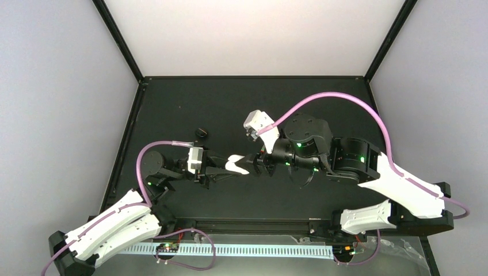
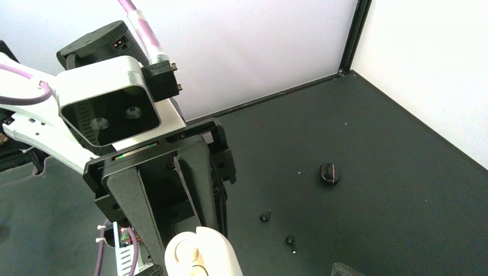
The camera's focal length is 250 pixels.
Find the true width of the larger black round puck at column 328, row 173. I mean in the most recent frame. 1.8 in.
